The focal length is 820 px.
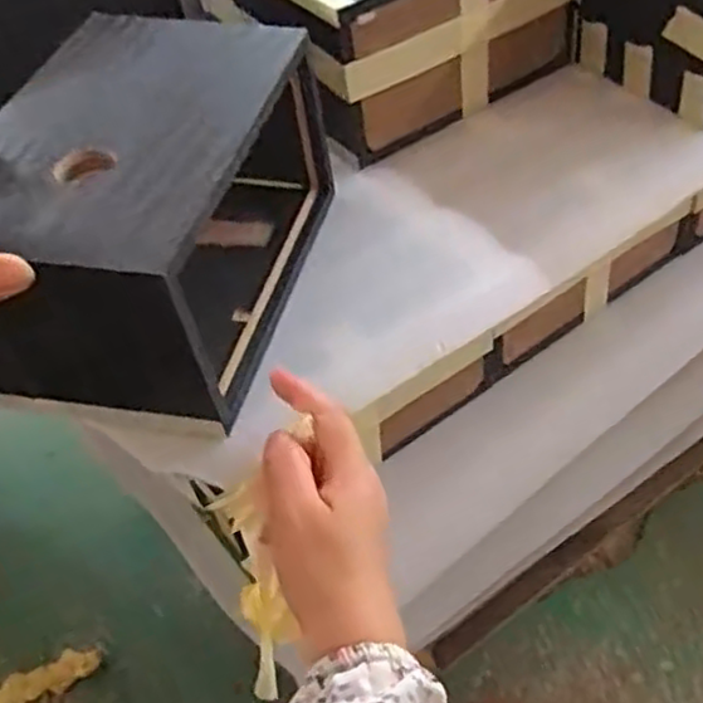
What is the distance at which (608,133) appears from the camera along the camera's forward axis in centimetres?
59.9

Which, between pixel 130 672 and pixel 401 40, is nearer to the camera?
pixel 401 40

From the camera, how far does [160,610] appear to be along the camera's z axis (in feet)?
3.030

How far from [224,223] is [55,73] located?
0.382 feet

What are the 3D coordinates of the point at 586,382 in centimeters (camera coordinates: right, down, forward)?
(16.8, 2.2, 56.4)

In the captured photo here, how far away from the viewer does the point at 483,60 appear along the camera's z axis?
61.9 centimetres

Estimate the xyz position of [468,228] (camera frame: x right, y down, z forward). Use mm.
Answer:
(78, -78, 535)

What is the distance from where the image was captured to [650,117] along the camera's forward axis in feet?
1.993

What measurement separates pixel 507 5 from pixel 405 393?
11.43 inches

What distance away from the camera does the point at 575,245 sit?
514mm

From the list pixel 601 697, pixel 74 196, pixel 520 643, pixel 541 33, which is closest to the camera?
pixel 74 196

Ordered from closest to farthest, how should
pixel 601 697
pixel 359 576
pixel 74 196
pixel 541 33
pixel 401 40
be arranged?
pixel 359 576, pixel 74 196, pixel 401 40, pixel 541 33, pixel 601 697

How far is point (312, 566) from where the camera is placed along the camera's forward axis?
0.362 meters

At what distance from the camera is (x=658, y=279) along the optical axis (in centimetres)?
64.6

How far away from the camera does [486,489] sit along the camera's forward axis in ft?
1.753

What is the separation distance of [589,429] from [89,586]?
64.2cm

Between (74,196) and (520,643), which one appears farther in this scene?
(520,643)

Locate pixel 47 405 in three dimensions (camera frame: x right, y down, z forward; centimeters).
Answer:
(-15.7, 3.1, 45.6)

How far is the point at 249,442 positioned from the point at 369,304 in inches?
4.42

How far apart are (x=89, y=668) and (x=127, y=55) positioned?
62.7cm

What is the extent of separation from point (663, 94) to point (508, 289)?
9.10 inches

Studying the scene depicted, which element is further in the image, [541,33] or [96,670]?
[96,670]

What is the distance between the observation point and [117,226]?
1.300 feet
